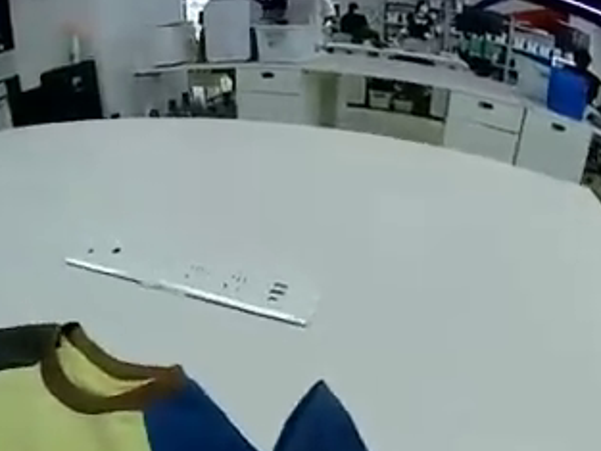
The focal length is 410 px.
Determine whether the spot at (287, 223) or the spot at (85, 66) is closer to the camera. the spot at (287, 223)
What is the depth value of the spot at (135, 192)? approx. 57.4 centimeters
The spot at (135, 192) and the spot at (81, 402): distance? approx. 38.8 centimeters
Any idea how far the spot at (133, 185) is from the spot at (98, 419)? approx. 43.7 centimeters
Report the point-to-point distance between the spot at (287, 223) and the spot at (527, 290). approx. 29.1 centimeters
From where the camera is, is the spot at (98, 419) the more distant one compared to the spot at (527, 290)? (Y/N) N
